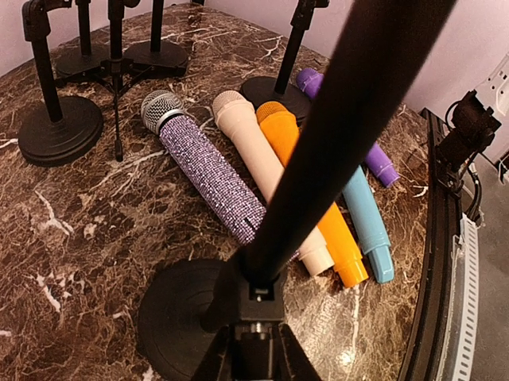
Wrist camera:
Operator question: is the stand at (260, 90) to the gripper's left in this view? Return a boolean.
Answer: false
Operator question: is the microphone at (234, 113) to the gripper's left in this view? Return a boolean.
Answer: true
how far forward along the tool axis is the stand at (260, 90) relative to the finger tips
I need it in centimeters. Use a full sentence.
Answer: Along the tool axis, the stand at (260, 90) sits beyond the tool tip by 34.1 centimeters.
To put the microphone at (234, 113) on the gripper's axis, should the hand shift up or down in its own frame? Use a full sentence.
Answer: In gripper coordinates, the vertical direction toward the microphone at (234, 113) is up.
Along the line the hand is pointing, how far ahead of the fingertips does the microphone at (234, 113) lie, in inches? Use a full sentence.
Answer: To be level with the microphone at (234, 113), the gripper must still advance 9.7 inches.
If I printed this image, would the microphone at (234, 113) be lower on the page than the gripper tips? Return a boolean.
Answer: False.
